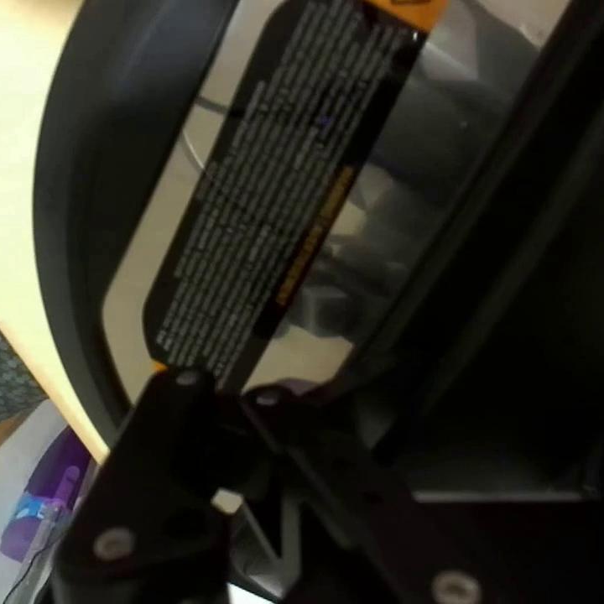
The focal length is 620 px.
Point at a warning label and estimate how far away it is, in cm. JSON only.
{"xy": [339, 47], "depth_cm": 14.9}
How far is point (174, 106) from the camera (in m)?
0.166
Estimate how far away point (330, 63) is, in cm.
15.0
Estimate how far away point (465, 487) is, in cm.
12.5
